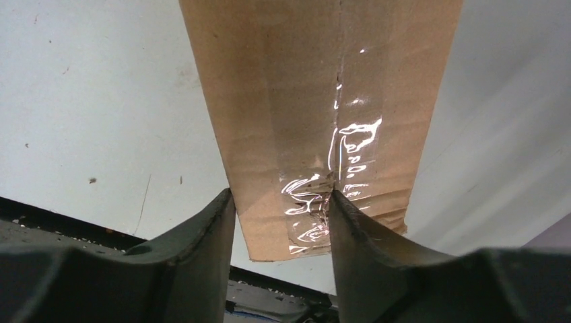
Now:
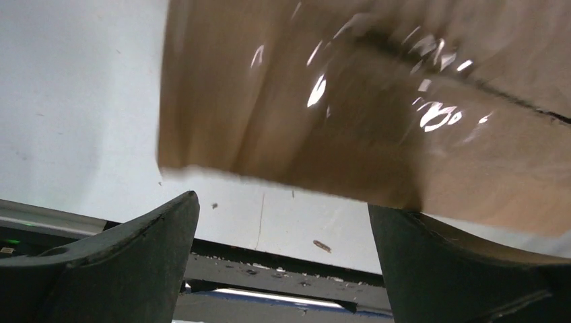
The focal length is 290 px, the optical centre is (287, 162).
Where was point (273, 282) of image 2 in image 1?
hidden
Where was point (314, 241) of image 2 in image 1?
hidden
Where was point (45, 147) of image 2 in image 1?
out of view
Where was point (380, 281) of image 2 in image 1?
[259, 281]
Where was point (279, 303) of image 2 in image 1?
hidden
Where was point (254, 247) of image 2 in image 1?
[133, 232]
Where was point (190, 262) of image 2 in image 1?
[52, 242]
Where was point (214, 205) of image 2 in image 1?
[92, 180]
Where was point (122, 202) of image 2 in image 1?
out of view
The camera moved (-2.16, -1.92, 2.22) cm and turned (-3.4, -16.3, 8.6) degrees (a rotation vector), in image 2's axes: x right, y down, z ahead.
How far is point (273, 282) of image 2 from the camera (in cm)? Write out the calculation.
Match in image 1: hidden, so can't triangulate
Depth by eye ≈ 32.9 cm
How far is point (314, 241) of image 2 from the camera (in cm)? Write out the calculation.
Match in image 1: hidden, so can't triangulate
Depth by eye ≈ 30.0 cm
